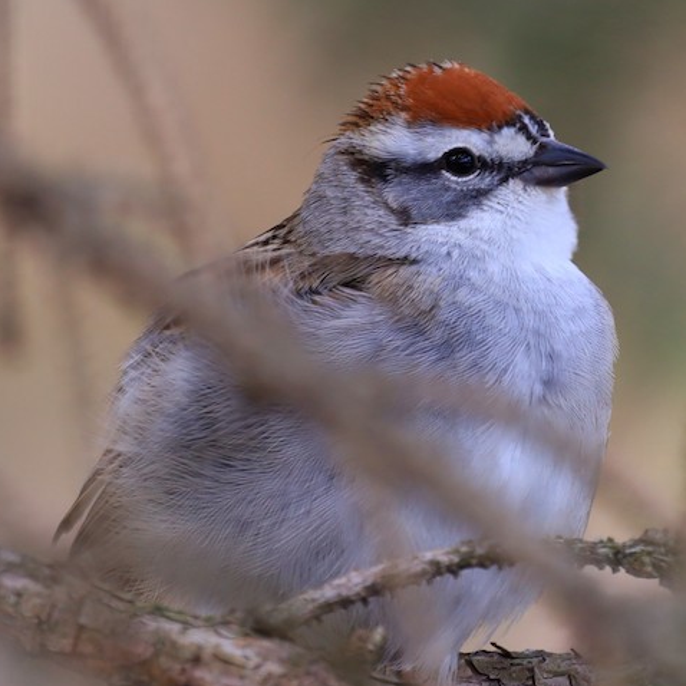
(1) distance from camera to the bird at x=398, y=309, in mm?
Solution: approximately 389 millimetres
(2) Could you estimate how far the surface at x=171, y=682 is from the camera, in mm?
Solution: approximately 269 millimetres
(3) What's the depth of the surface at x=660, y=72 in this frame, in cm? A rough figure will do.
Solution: approximately 33 centimetres
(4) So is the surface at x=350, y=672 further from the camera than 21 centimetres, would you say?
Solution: yes
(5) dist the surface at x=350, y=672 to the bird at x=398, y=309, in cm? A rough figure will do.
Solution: approximately 12 centimetres
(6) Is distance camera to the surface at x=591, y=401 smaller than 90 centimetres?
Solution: yes
